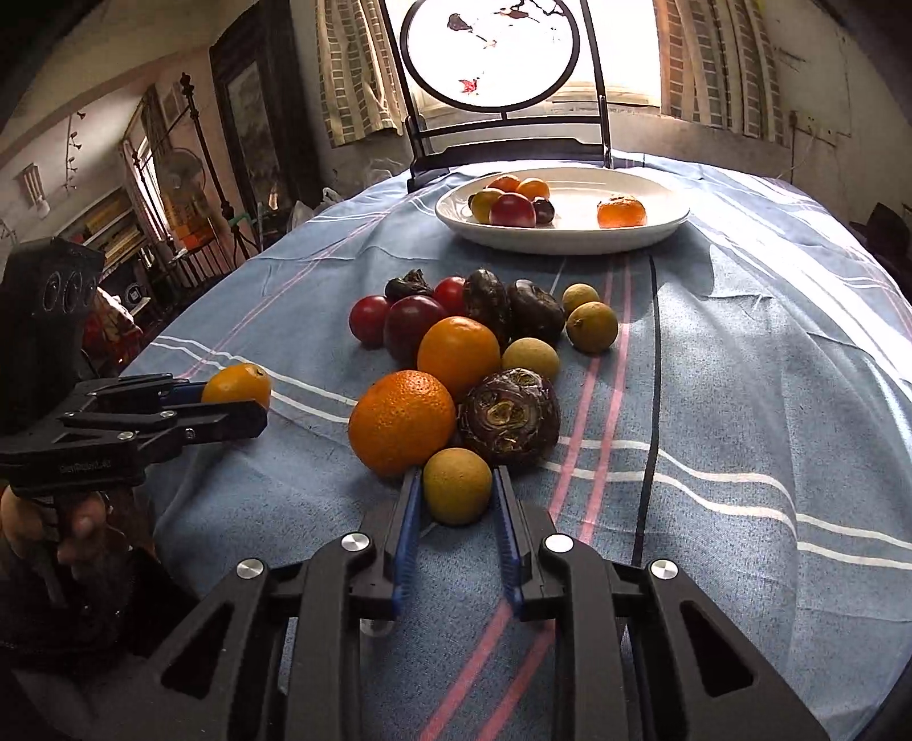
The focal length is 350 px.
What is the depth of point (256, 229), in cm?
159.0
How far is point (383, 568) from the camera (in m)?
0.072
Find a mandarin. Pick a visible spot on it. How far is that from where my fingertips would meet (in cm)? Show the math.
Where the fingertips would meet: pixel (461, 485), depth ~ 12.9 cm
Mandarin: pixel (402, 422), depth ~ 12.1 cm
Forward = object depth - fingertip depth = 12.1 - 12.9 = -0.8 cm
Right of the fingertips ~ -2.1 cm
Down from the fingertips ~ -2.5 cm
Distance = sqrt(forward**2 + right**2 + down**2) = sqrt((-0.8)**2 + (-2.1)**2 + (-2.5)**2) = 3.4 cm
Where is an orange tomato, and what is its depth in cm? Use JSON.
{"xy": [459, 350], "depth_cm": 14.9}
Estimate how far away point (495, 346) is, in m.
0.154
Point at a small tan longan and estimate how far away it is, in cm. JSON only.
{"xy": [456, 485], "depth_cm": 11.3}
